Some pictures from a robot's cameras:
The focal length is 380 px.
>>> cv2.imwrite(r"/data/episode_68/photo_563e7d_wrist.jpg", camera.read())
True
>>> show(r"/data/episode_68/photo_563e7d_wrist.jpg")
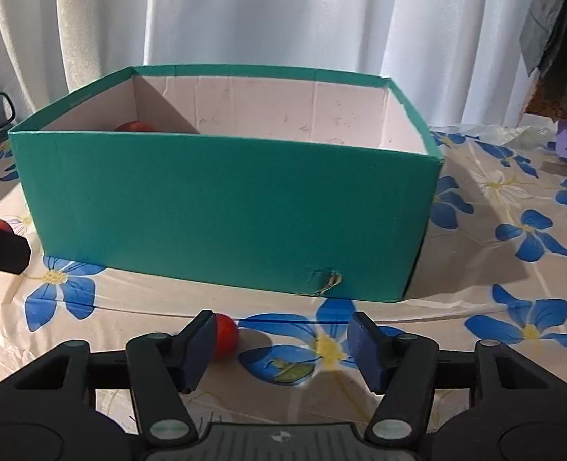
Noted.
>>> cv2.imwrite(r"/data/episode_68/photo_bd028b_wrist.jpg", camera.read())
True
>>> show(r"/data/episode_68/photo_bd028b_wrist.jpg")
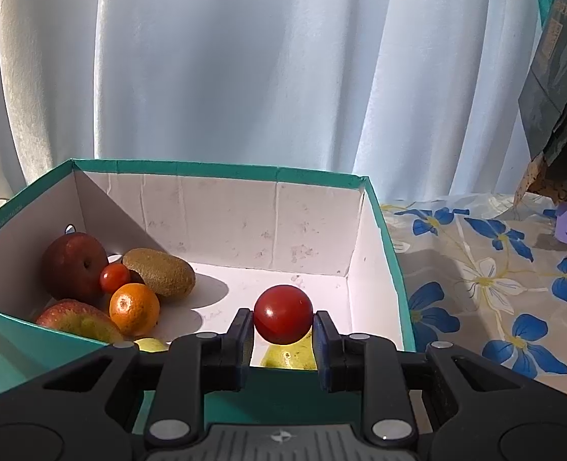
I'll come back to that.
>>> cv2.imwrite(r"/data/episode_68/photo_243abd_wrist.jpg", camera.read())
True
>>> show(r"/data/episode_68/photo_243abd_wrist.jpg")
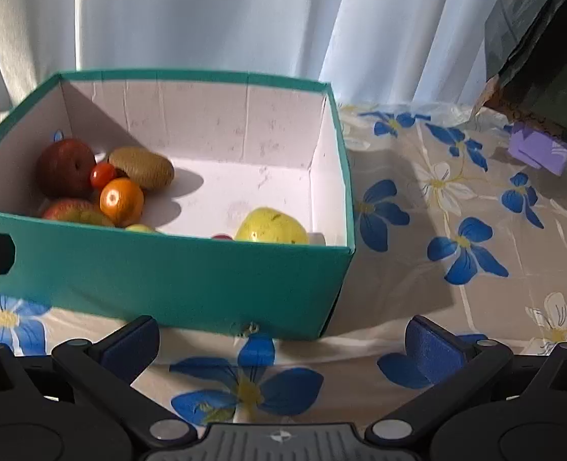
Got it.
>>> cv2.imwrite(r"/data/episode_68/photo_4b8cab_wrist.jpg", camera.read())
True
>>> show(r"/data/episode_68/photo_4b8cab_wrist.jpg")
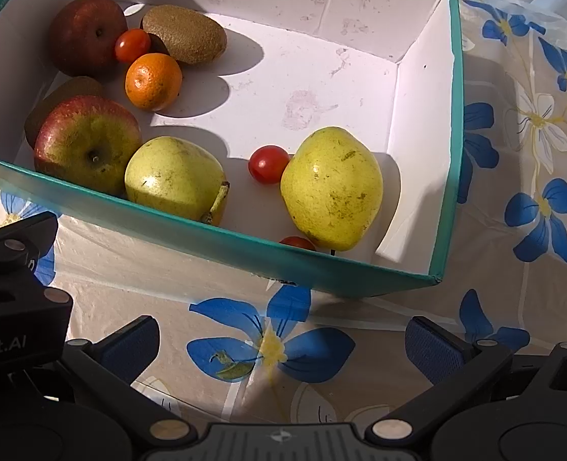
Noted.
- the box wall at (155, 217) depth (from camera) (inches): 6
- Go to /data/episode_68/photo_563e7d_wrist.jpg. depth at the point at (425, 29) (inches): 18
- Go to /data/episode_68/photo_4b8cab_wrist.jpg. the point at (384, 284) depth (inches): 7
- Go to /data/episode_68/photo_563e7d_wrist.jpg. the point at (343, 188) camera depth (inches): 8
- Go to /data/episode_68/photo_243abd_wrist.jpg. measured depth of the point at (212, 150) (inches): 15
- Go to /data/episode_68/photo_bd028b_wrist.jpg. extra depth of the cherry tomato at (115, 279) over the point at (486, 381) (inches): 8
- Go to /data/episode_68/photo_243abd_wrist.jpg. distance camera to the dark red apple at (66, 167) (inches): 12
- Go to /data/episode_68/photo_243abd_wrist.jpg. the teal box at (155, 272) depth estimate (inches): 8
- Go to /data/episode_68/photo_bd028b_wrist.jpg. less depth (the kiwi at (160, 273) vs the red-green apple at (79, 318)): red-green apple
